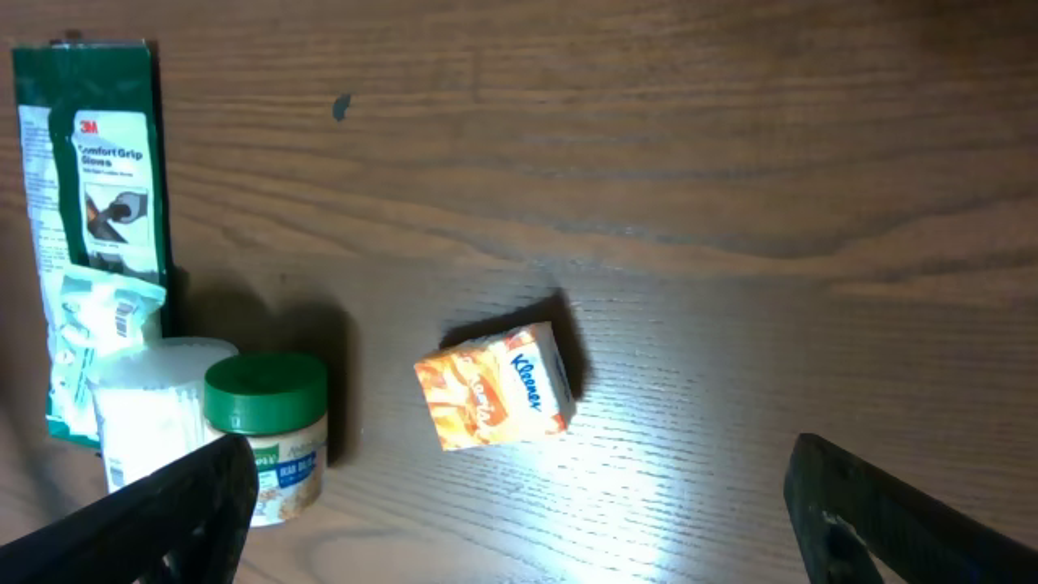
**Question:** A hand reaching in from which edge of the photo is less likely to knock the green lid, right or left?
**Answer:** right

**Question:** Counting objects from the left edge of the photo, would the orange packet near (495, 386) be counted before the green lid?
**Answer:** no

